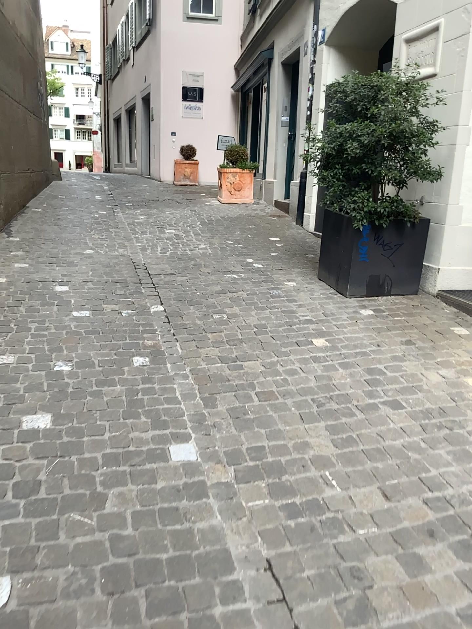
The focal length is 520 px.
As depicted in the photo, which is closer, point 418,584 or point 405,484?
point 418,584

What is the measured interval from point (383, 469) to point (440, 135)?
112 inches

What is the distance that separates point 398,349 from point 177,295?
1694 mm

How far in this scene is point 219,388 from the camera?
2654mm

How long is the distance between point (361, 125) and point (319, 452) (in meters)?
2.48

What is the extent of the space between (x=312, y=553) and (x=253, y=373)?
1217mm

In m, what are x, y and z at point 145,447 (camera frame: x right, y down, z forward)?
(-0.37, 0.58, 2.15)

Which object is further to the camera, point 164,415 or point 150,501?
point 164,415

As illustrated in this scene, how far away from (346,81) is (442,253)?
59.4 inches

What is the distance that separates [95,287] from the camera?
13.1ft

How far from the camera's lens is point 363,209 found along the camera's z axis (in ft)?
12.1

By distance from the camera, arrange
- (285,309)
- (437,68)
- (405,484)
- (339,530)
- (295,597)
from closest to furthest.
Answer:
1. (295,597)
2. (339,530)
3. (405,484)
4. (285,309)
5. (437,68)

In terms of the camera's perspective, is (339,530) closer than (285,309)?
Yes

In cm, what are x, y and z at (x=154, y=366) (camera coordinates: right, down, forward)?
(-44, 32, 285)

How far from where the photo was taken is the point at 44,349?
2914mm

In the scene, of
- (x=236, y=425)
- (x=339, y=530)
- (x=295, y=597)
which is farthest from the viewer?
(x=236, y=425)

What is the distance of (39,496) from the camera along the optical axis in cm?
182

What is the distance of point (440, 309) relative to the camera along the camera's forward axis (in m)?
3.79

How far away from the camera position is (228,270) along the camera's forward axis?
4.69 meters

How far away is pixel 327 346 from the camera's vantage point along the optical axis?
124 inches

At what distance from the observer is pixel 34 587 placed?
147 cm

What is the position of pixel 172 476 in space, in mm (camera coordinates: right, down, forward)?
(-240, 646, 1994)

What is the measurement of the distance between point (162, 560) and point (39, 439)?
2.61ft
